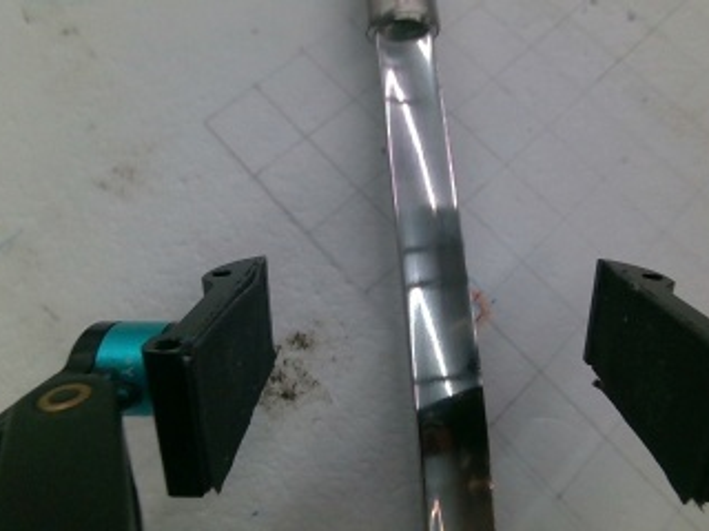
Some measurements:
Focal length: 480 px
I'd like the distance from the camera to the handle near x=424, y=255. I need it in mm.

Approximately 128 mm.

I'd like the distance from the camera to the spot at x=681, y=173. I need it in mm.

Approximately 145 mm.

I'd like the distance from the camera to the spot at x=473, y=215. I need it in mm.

Approximately 140 mm.

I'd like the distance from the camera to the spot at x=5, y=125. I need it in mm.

Approximately 146 mm.

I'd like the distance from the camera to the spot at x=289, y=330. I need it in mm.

Approximately 130 mm.

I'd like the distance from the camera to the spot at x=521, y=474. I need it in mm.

Approximately 120 mm.

